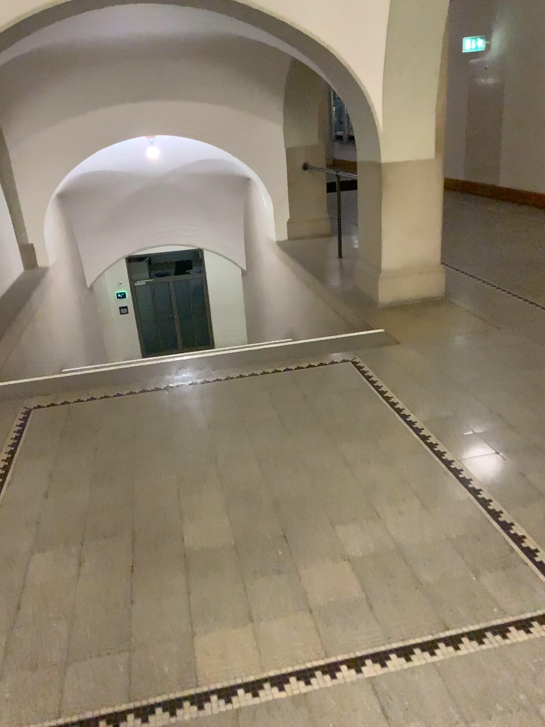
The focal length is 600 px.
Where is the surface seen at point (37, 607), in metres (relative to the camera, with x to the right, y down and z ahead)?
(-0.83, 0.89, 2.12)

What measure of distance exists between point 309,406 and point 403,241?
85.0 inches

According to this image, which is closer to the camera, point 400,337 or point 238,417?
point 238,417

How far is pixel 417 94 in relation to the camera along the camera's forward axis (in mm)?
4551

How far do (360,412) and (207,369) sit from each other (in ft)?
3.82

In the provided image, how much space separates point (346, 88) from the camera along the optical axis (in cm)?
462

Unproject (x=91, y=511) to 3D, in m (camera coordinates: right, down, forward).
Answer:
(-0.79, 0.68, 2.63)

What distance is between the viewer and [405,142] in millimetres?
4672

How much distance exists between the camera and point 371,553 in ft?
7.38

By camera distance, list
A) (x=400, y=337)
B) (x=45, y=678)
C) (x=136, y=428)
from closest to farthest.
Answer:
(x=45, y=678)
(x=136, y=428)
(x=400, y=337)

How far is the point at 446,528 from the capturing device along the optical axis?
92.7 inches

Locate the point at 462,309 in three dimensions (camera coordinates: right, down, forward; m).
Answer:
(1.52, -0.37, 4.78)

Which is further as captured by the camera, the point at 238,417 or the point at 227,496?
the point at 238,417

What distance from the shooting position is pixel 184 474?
287 centimetres

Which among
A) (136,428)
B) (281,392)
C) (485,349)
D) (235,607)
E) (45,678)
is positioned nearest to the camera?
(45,678)

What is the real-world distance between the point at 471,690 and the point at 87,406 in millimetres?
2683

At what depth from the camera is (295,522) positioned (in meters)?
2.46

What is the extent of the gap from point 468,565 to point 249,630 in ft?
2.68

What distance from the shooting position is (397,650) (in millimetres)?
1844

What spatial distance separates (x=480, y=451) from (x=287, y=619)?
1.32 metres

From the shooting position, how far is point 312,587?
211cm

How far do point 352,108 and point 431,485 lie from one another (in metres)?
3.28

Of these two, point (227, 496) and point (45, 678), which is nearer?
point (45, 678)
